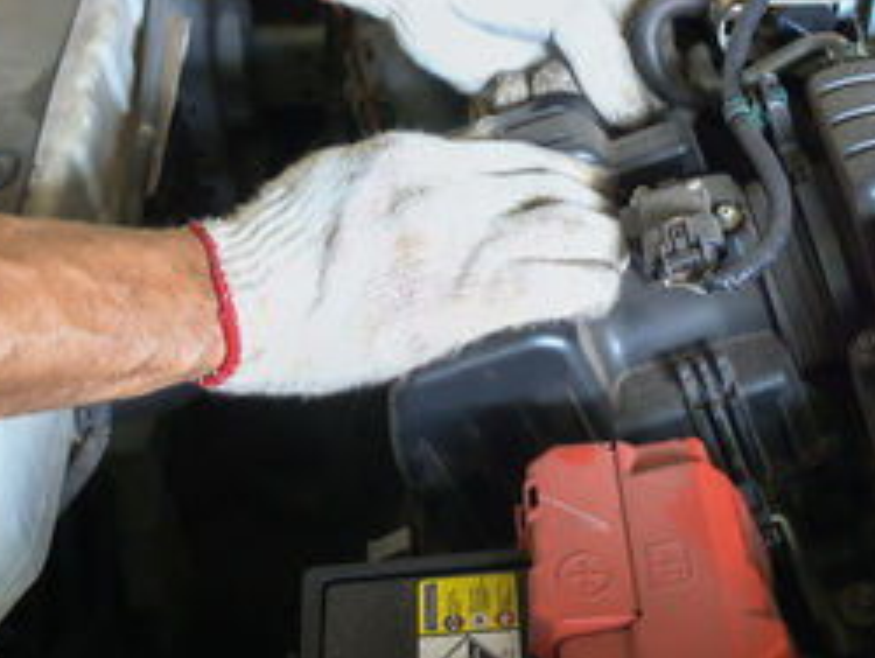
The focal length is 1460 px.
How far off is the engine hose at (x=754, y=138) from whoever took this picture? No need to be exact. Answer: It's roughly 26 in from the lens.
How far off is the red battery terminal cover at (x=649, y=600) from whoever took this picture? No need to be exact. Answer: It's roughly 22 in from the lens.
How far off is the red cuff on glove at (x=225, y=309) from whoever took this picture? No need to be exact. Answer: It's roughly 26 in from the lens.
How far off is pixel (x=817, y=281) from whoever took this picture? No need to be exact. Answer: It's roughly 26 in from the lens.
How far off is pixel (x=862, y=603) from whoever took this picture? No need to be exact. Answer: It's roughly 25 in from the lens.
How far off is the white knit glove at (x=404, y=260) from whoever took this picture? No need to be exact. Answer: It's roughly 26 in from the lens.
